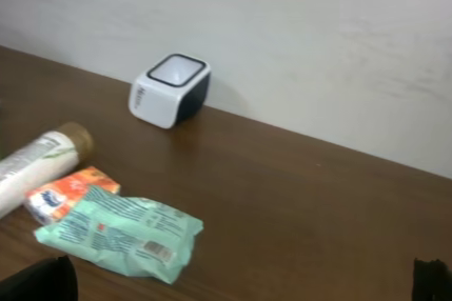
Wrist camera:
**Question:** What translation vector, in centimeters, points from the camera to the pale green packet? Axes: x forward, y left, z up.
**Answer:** 29.0, 9.0, -6.8

